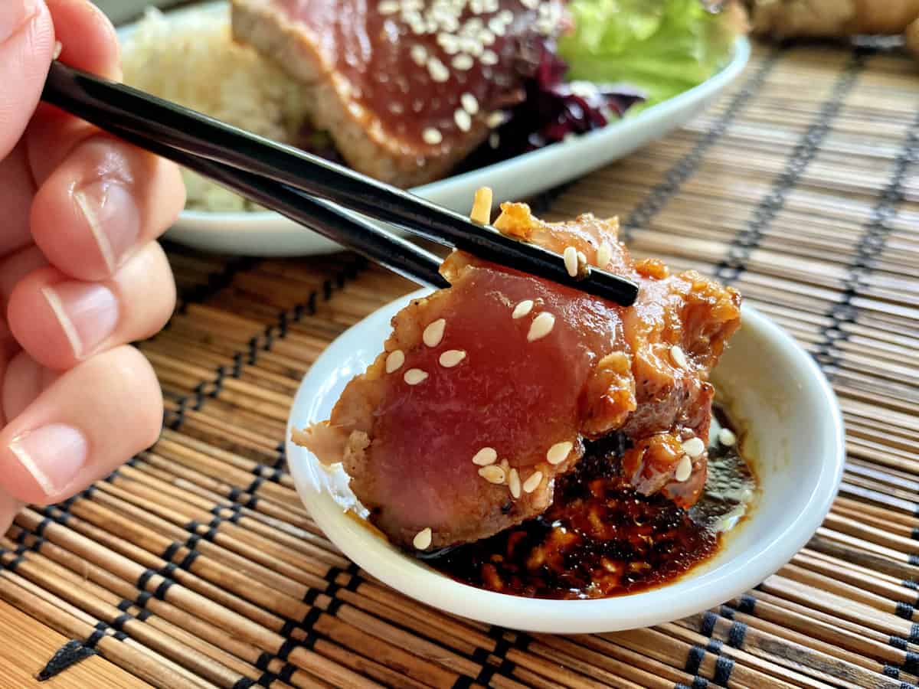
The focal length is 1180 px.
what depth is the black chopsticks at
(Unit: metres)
0.189 m
